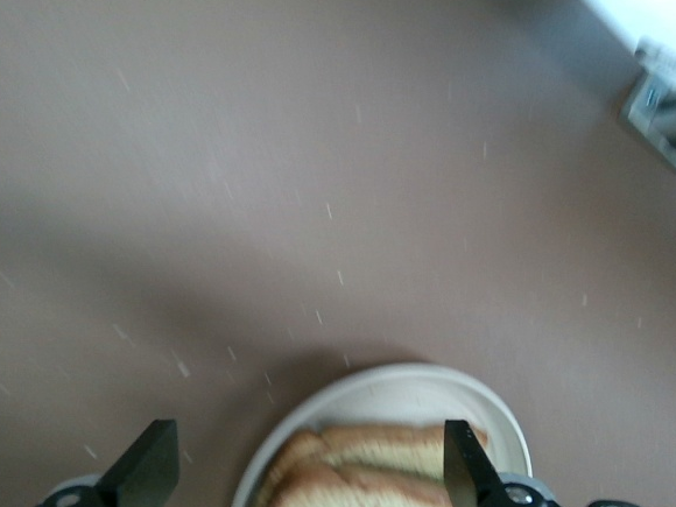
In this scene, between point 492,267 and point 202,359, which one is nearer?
point 202,359

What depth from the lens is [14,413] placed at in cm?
23.4

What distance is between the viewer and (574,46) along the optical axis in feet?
1.006

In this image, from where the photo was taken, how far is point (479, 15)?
0.285 meters

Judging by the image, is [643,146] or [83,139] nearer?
[83,139]

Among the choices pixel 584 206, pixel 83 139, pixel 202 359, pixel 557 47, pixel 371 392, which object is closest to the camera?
pixel 83 139

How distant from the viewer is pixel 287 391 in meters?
0.277

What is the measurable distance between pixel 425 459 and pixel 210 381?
0.468ft

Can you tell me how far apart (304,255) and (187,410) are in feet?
0.370

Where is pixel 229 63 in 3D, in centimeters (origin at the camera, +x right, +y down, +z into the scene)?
(-5.9, -10.3, 24.6)

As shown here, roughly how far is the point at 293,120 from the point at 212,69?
0.165 feet

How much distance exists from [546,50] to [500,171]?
0.087 metres

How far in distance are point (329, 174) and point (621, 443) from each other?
32.3cm

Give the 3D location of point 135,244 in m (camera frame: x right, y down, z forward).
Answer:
(-0.109, -0.005, 0.243)

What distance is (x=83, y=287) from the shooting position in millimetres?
237

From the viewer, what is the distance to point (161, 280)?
9.77 inches

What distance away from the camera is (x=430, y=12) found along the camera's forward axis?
0.276m

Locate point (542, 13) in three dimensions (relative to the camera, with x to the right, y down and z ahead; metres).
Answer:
(0.135, -0.159, 0.297)

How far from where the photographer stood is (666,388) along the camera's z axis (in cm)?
36.8

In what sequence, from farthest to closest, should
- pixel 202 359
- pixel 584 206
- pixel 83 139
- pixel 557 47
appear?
pixel 584 206 → pixel 557 47 → pixel 202 359 → pixel 83 139

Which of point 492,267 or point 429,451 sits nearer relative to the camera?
point 429,451

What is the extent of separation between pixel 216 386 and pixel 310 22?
0.216m

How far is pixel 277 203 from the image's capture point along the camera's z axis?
0.262m
